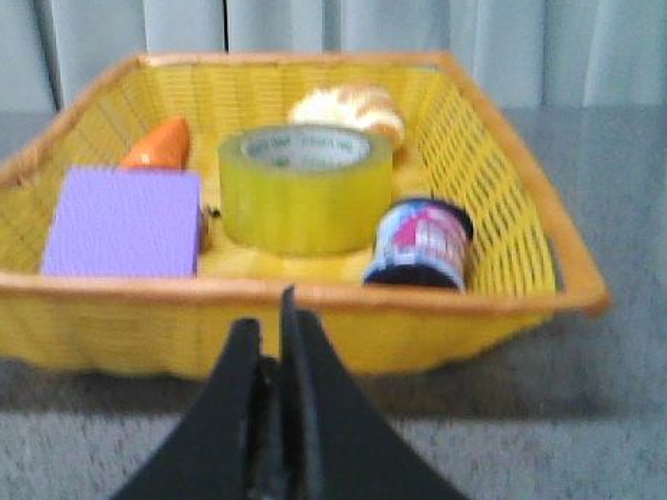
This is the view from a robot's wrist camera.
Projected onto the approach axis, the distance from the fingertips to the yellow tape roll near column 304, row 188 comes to 0.277 metres.
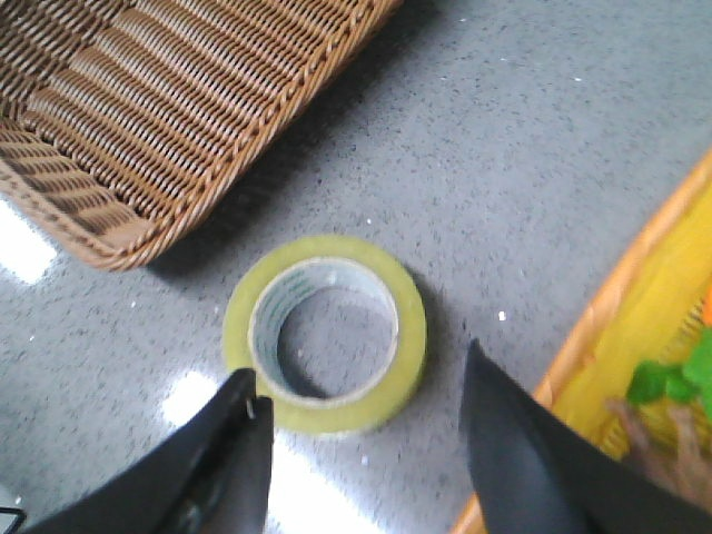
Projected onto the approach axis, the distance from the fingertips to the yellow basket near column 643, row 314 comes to 0.151 metres.
